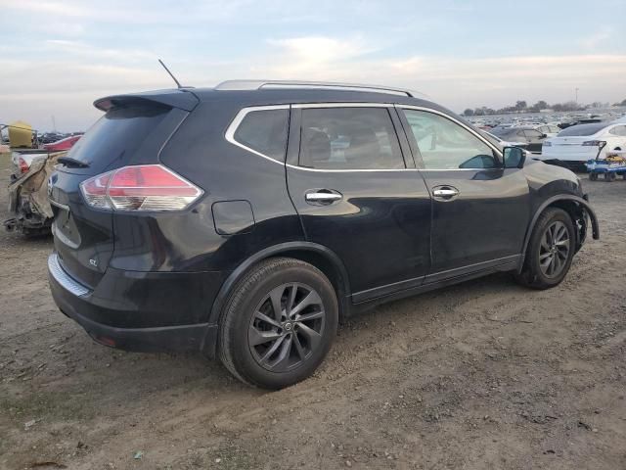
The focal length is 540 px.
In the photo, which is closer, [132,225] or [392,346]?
[132,225]

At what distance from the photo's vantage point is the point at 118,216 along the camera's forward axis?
282cm

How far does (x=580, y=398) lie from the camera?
3.15m

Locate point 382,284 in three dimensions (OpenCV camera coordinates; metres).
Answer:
(0.48, 0.34, 3.73)

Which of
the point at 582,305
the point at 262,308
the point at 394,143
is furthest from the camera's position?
the point at 582,305

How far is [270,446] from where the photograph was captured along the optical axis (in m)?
2.79

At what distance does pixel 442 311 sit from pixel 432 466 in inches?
81.6

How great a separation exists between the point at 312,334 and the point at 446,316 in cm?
156

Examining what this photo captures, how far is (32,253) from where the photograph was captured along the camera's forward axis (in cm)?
712

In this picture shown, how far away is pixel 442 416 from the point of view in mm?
3012

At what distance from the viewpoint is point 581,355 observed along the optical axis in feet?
12.1

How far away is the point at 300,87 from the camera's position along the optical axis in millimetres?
3543

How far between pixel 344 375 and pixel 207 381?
893 mm

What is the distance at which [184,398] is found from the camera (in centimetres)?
331

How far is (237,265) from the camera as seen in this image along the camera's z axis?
300 cm

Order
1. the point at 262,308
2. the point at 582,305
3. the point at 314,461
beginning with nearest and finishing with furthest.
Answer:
the point at 314,461
the point at 262,308
the point at 582,305

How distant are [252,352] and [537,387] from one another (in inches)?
68.5

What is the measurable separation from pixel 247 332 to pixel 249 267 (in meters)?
0.37

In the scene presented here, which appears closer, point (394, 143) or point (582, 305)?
point (394, 143)

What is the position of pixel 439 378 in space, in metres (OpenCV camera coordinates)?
(0.81, 0.91, 3.44)

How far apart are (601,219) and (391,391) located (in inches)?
261

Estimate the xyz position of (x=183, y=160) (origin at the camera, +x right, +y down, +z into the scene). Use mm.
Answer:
(-705, -407, 2930)

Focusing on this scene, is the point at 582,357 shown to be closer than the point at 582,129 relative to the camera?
Yes
